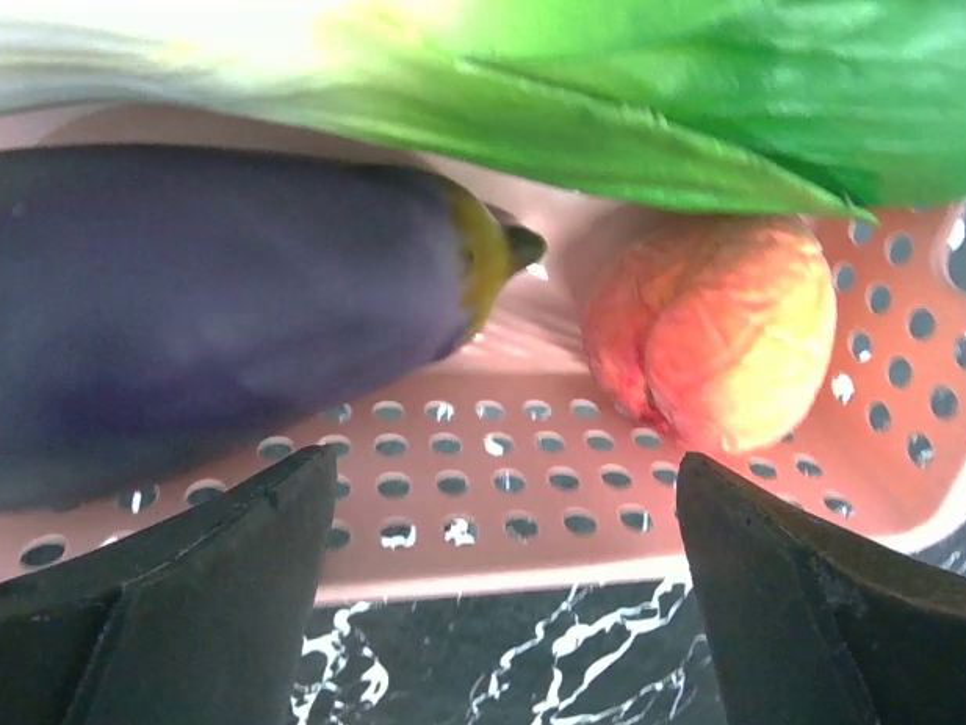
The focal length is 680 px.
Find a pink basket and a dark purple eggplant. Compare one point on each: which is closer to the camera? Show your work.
Pink basket: at (504, 489), depth ≈ 17.5 cm
Dark purple eggplant: at (136, 301), depth ≈ 12.0 cm
Depths: 12.0 < 17.5
Closer: dark purple eggplant
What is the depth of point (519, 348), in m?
0.214
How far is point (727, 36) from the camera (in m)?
0.110
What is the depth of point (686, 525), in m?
0.141
